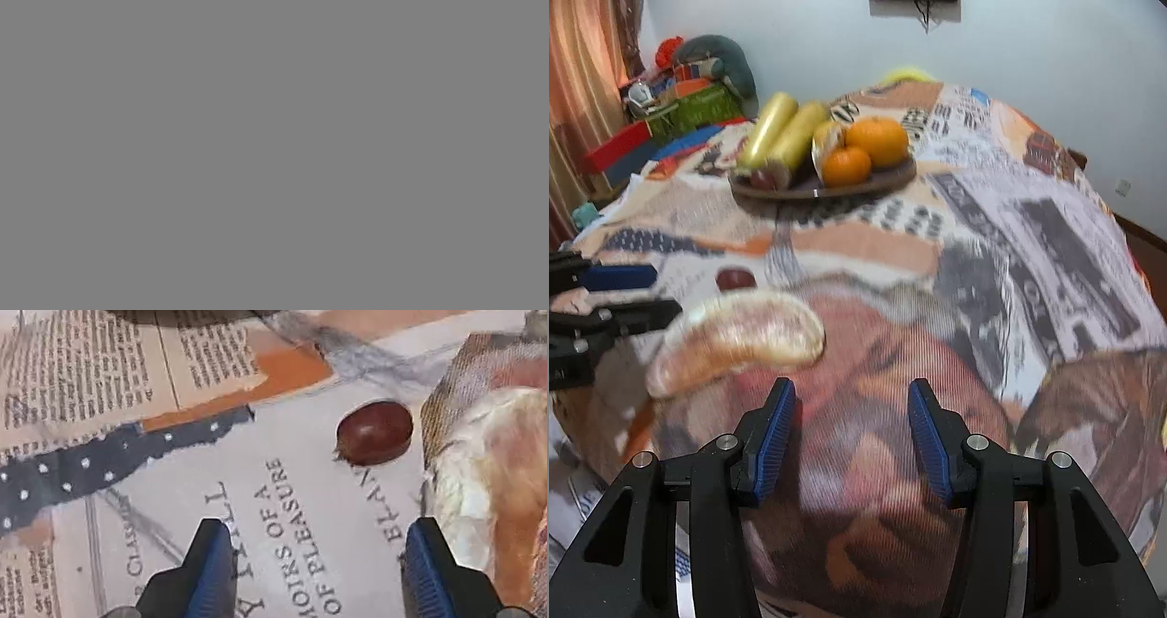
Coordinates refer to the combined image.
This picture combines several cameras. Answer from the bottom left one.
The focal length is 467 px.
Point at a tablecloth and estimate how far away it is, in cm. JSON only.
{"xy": [18, 395], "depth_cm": 16.1}
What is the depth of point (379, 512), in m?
0.14
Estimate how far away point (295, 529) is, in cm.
14.1
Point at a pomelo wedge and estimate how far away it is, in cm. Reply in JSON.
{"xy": [502, 467], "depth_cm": 13.6}
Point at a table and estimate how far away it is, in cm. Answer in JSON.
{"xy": [94, 395], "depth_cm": 16.8}
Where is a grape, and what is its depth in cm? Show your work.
Pixel: (374, 430)
Endpoints: (336, 443), (413, 424)
Apparent size = √((413 − 336)² + (443 − 424)²) = 79 px
Actual size ≈ 2.7 cm
Distance = focal length × actual size / apparent size = 467 × 2.7 / 79 = 16.0 cm
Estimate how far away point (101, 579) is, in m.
0.12
